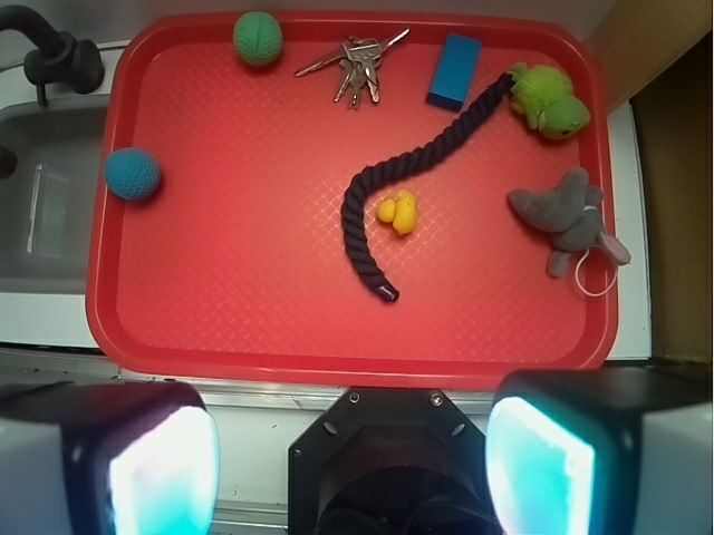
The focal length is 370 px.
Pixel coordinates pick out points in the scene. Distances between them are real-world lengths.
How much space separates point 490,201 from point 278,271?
186 mm

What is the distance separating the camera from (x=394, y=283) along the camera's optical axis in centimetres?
30.0

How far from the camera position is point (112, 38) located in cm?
33.0

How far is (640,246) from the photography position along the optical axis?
0.305 metres

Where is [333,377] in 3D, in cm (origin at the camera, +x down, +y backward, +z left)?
(8.0, -28.0, 0.5)

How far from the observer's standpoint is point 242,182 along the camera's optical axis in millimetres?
311

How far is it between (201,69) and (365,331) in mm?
273

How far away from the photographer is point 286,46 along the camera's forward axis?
32.2 centimetres

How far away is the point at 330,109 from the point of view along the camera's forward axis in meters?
0.316

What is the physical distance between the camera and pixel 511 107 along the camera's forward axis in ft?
1.003

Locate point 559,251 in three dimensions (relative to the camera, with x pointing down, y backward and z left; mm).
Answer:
(-18, -292, -179)

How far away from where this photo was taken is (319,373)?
0.918 feet

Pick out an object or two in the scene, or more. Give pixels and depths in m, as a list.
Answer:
- green ball (258, 39): 0.299 m
- red tray (334, 363): 0.288 m
- blue ball (133, 173): 0.286 m

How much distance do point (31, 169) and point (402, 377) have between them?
1.281ft

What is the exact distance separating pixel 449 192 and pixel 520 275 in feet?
0.298
